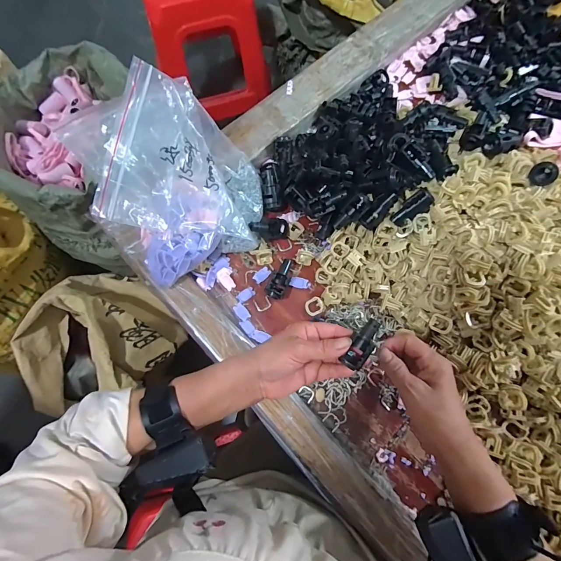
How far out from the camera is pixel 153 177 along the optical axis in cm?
37.7

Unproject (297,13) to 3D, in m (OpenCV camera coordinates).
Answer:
(0.054, -0.835, 1.040)

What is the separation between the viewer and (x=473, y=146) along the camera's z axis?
1.445ft

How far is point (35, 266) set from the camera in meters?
0.761

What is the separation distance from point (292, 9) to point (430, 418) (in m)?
1.216

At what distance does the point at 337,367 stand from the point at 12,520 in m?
0.293

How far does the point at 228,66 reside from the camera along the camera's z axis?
1453 mm

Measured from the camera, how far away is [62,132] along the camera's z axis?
37.7 centimetres

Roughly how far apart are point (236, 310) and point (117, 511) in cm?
23.4

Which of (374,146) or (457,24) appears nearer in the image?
(374,146)

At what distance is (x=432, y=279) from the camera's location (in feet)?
1.337

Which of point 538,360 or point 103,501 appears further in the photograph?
point 538,360

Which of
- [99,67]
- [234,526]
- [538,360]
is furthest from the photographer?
[99,67]

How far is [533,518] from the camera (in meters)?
0.263

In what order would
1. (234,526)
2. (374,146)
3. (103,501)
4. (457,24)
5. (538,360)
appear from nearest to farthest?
(234,526), (103,501), (538,360), (374,146), (457,24)

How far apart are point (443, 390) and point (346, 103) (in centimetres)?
41.0

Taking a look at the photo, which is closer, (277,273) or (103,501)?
(103,501)

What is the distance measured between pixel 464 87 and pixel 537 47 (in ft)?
0.471

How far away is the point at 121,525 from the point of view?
0.300 metres

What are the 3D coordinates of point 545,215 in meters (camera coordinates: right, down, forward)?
(0.292, -0.072, 0.367)

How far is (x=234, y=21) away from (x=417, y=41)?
0.626 m

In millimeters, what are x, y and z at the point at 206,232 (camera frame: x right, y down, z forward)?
(-91, -60, 412)

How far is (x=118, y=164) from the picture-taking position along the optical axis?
1.124 ft
